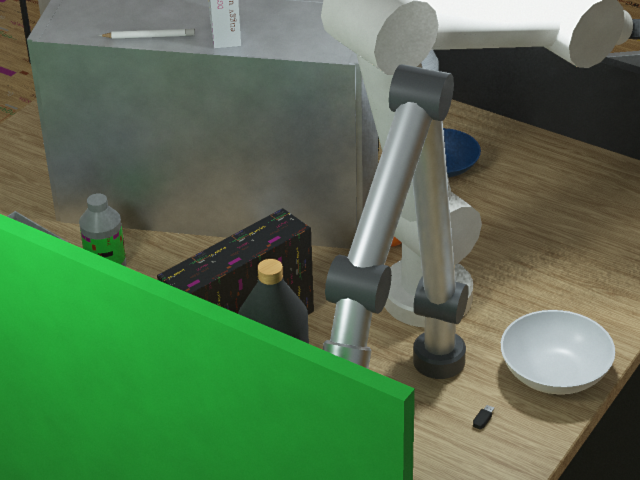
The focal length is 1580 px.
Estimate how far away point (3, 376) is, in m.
1.897
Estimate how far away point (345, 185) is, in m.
2.374
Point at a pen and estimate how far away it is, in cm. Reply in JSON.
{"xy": [150, 33], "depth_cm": 230.4}
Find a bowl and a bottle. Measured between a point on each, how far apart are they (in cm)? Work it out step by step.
Bowl: at (557, 351), depth: about 224.8 cm
Bottle: at (102, 230), depth: about 235.4 cm
Difference in the image plane: about 68.6 cm
Depth difference = 235.4 - 224.8 = 10.6 cm
Straight-line distance = sqrt(difference in the image plane^2 + depth difference^2) = sqrt(68.6^2 + 10.6^2) = 69.4 cm
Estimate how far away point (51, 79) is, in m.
2.347
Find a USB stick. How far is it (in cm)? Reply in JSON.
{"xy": [483, 417], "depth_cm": 214.1}
